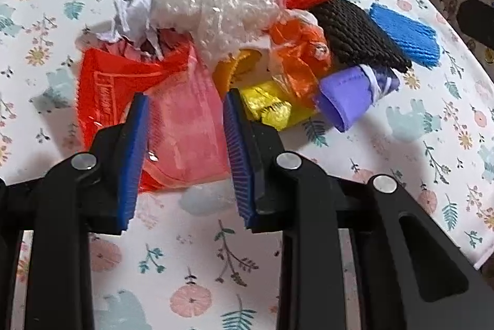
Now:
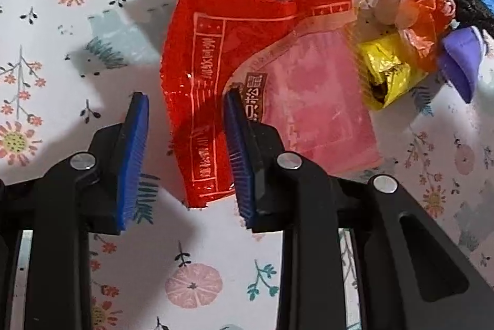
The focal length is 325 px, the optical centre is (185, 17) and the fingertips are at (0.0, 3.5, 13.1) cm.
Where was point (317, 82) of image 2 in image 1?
[193, 117]
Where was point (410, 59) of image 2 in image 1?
[290, 98]
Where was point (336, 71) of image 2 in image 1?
[209, 109]
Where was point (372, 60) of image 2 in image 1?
[249, 101]
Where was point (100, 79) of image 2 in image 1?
[51, 115]
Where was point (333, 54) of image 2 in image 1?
[206, 97]
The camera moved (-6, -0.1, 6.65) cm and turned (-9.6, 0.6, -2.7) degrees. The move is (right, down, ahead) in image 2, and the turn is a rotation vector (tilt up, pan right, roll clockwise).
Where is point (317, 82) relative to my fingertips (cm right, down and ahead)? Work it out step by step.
Same point in image 1: (193, 117)
Lens distortion: too large to triangulate
Depth by eye ≈ 13.7 cm
Right of the camera ≈ 6.0 cm
Down from the camera ≈ 2.9 cm
From the fingertips = (right, down, depth) − fingertips = (6.0, 2.9, 13.7) − (0.0, 3.5, 13.1) = (6.0, -0.6, 0.6) cm
Between the fingers? no
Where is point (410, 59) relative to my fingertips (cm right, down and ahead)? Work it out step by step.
Same point in image 1: (290, 98)
Lens distortion: too large to triangulate
Depth by eye ≈ 14.9 cm
Right of the camera ≈ 12.5 cm
Down from the camera ≈ 2.3 cm
From the fingertips = (right, down, depth) − fingertips = (12.5, 2.3, 14.9) − (0.0, 3.5, 13.1) = (12.5, -1.2, 1.8) cm
Between the fingers? no
